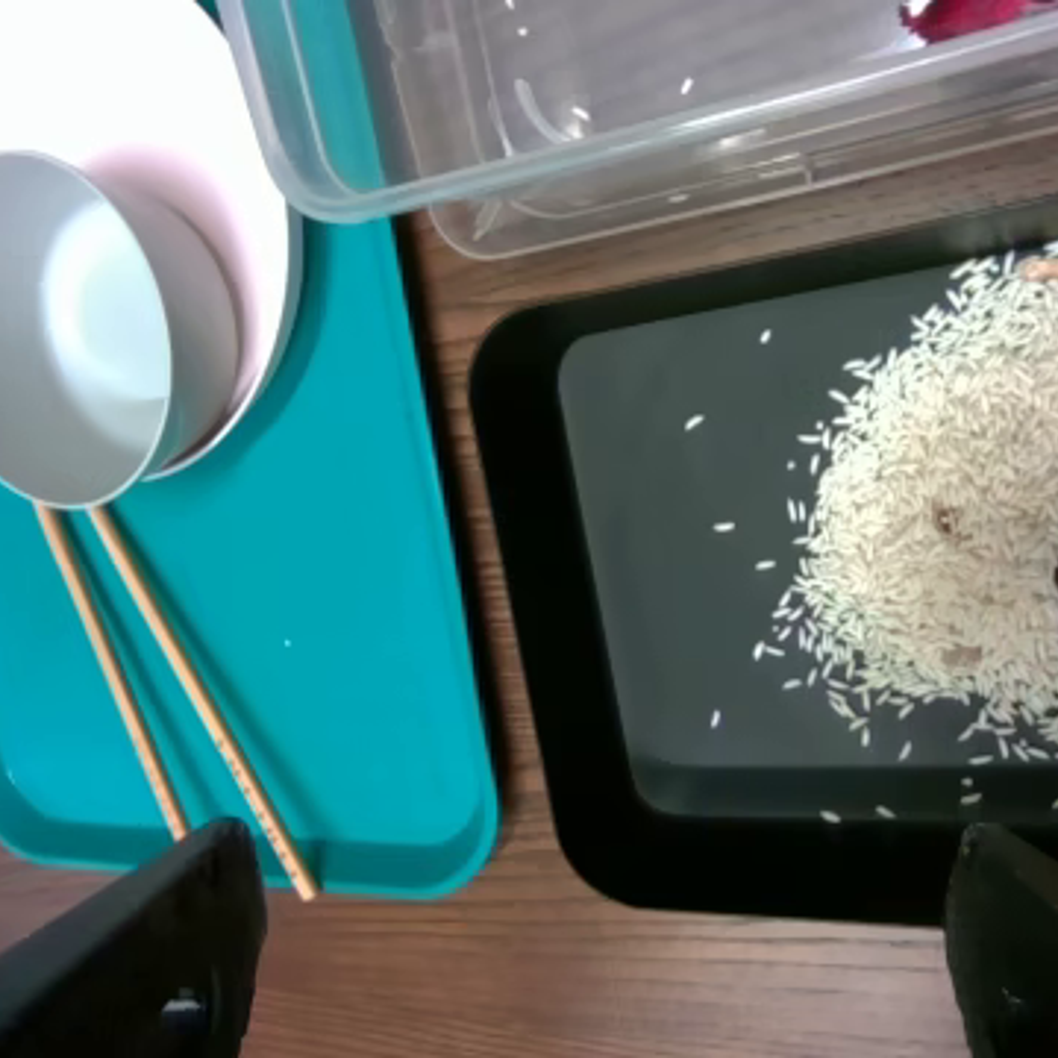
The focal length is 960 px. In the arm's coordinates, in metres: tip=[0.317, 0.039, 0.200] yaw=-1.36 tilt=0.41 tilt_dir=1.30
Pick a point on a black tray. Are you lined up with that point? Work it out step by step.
Black tray: pixel (683, 839)
Spot straight below the gripper: (851, 488)
Offset right in the image: about -0.047 m
Offset up in the image: about -0.125 m
Image right, in the arm's axes = (cos(yaw), sin(yaw)) = (cos(-1.36), sin(-1.36)) = (0.209, -0.978)
Image up, in the arm's axes = (-sin(yaw), cos(yaw)) = (0.978, 0.209)
Move = offset right * image right + offset up * image up = -0.047 * (0.209, -0.978) + (-0.125) * (0.978, 0.209) = (-0.132, 0.020) m
New position = tip + move = (0.317, 0.039) + (-0.132, 0.020) = (0.185, 0.059) m
Length of the move = sqrt((-0.132)^2 + 0.020^2) = 0.134 m
Lined up (within 0.02 m)? 0.134 >= 0.02, so no
